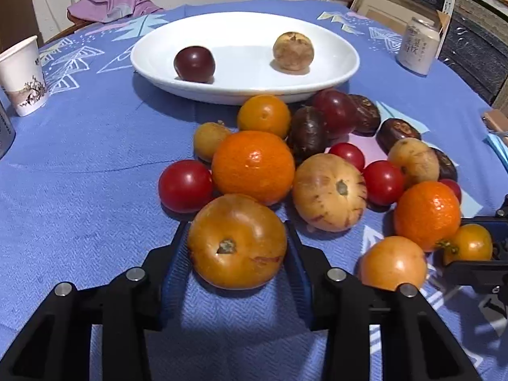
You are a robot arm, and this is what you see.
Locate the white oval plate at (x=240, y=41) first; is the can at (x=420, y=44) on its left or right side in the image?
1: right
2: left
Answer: 1
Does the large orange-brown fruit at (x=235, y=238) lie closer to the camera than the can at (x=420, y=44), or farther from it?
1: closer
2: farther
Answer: 1
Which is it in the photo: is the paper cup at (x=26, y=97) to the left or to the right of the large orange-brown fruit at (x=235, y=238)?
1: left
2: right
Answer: 1
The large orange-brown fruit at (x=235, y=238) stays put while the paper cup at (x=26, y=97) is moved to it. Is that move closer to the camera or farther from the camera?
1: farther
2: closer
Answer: 2
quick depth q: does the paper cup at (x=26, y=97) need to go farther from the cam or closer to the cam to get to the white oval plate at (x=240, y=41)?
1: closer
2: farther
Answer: 2
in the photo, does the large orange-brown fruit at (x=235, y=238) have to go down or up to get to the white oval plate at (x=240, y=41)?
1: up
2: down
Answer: 1
